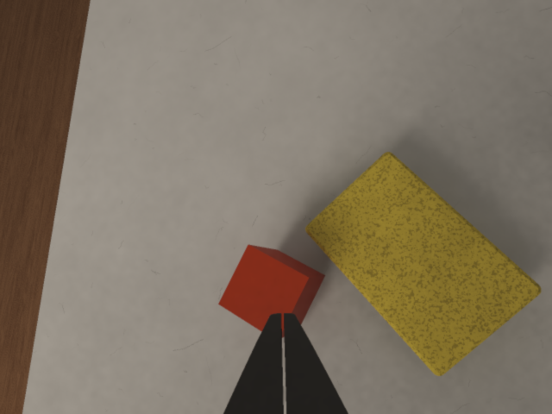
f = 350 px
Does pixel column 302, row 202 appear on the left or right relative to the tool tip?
right

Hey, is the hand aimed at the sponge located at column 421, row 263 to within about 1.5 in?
no

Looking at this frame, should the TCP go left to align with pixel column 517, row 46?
no

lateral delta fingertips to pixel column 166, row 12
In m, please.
left 0.100 m

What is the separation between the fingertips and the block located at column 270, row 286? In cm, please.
6.0 cm

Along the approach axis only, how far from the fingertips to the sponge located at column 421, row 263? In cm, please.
6.5 cm

